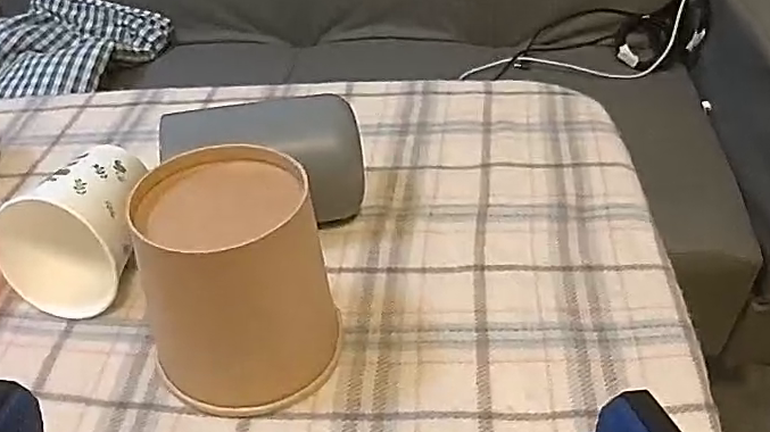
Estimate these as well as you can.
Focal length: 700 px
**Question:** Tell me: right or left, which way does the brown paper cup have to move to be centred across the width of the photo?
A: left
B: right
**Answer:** B

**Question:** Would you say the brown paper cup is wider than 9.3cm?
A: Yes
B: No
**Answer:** B

